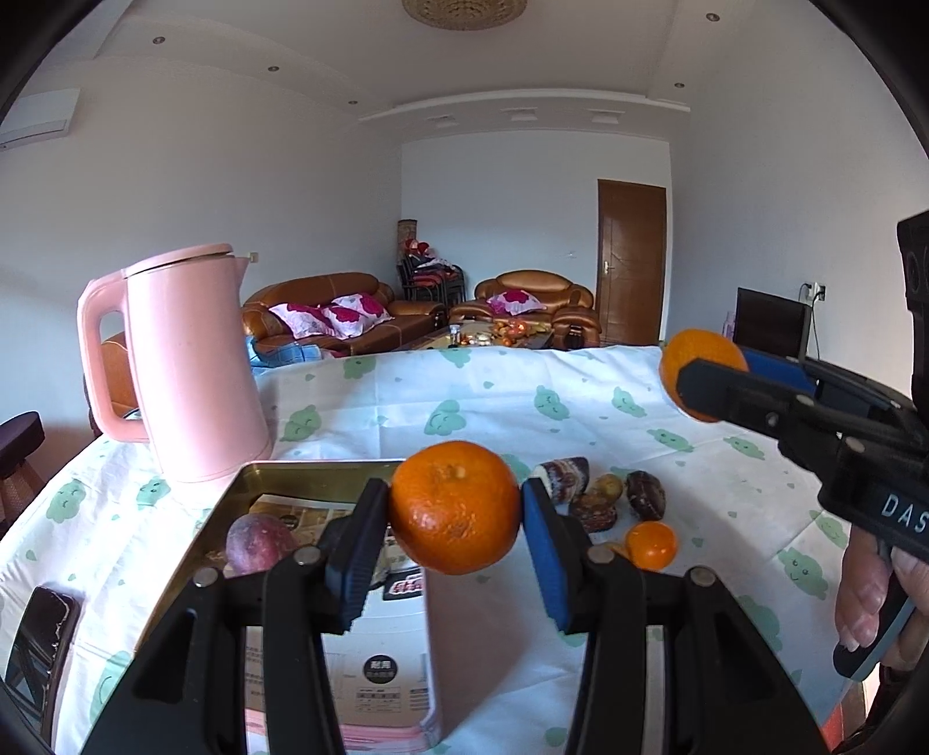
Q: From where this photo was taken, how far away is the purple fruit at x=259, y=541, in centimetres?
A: About 17.5 cm from the camera.
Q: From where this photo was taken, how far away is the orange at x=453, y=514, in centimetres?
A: About 10.2 cm from the camera.
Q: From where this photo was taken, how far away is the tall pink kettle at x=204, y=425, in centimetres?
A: About 27.0 cm from the camera.
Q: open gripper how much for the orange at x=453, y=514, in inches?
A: Roughly 1.7 in.
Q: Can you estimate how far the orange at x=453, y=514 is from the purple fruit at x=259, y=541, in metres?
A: 0.145 m
